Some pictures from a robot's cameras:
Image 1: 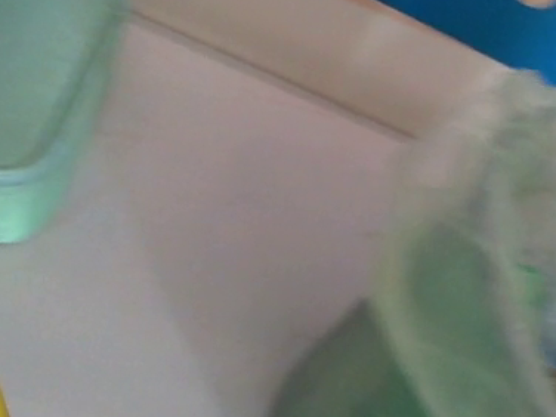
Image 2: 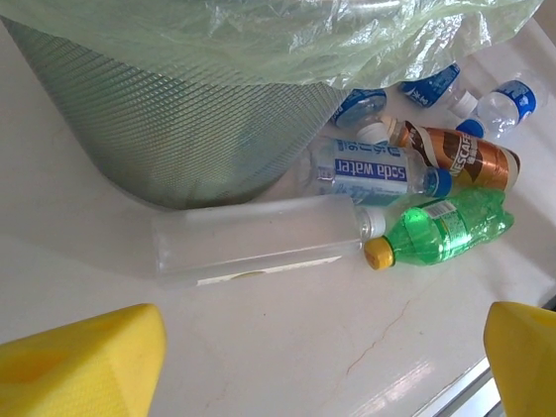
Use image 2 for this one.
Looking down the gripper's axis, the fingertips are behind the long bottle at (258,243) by 0.20 m.
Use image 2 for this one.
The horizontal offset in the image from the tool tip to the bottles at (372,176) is 0.05 m right.
